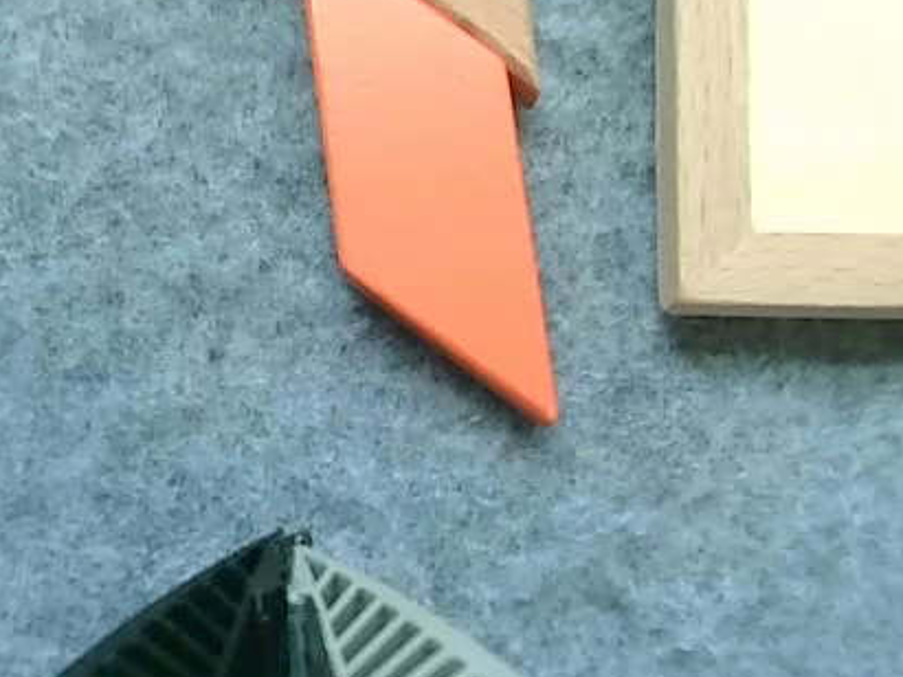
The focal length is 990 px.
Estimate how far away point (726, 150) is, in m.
0.130
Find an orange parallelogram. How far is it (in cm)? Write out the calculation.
Location: (427, 190)
Endpoints: (327, 185), (516, 156)
Apparent size = √((516 − 327)² + (185 − 156)²) = 191 px
Physical size ≈ 2.5 cm
Depth = focal length × physical size ÷ apparent size = 990 × 2.5 ÷ 191 = 13.0 cm
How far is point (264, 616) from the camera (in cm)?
11.5
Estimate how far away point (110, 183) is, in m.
0.138
